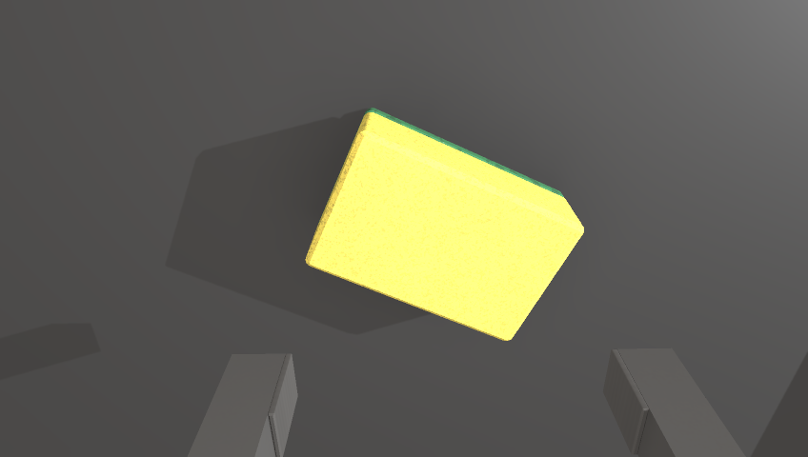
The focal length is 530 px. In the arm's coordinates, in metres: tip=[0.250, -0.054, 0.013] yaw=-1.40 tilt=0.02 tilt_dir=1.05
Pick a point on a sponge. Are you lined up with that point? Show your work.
Sponge: pixel (442, 228)
Spot straight below the gripper: (439, 249)
Gap right in the image ~ 0.002 m
Gap up in the image ~ 0.009 m
Image right, in the arm's axes = (cos(yaw), sin(yaw)) = (cos(-1.40), sin(-1.40)) = (0.170, -0.985)
Image up, in the arm's axes = (-sin(yaw), cos(yaw)) = (0.985, 0.170)
Move = gap right * image right + gap up * image up = 0.002 * (0.170, -0.985) + 0.009 * (0.985, 0.170) = (0.009, 0.000) m
Target = tip + move = (0.250, -0.054) + (0.009, 0.000) = (0.259, -0.054) m
Length of the move = sqrt(0.009**2 + 0.000**2) = 0.009 m
Lined up (within 0.02 m)? 0.009 < 0.02, so yes
